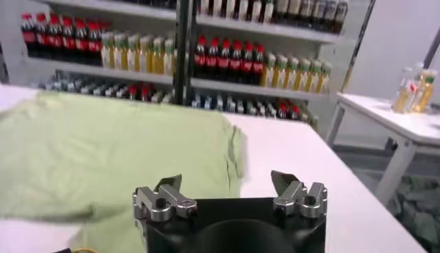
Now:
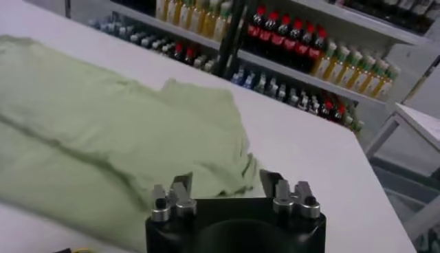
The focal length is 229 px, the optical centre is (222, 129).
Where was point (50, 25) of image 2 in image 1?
out of view
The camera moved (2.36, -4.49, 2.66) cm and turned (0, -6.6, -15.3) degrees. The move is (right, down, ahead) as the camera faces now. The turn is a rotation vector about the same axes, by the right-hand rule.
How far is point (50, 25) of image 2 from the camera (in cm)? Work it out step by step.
Same point in image 1: out of view, so can't triangulate
Depth by eye ≈ 60.9 cm
